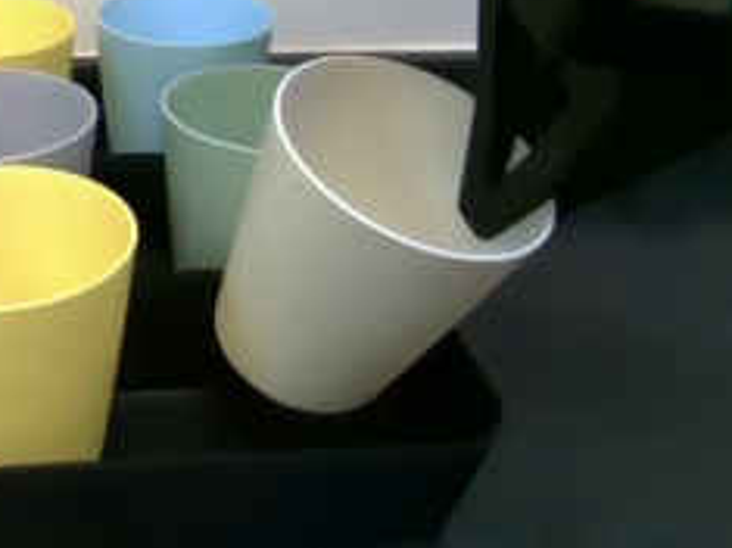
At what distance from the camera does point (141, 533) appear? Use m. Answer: About 0.270 metres.
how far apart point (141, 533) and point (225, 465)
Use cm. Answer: About 3.3 centimetres.
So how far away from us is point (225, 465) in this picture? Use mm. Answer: About 263 millimetres.
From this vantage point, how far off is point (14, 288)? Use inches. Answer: About 11.2 inches.
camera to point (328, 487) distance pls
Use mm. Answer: About 279 millimetres.
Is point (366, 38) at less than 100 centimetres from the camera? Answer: Yes.
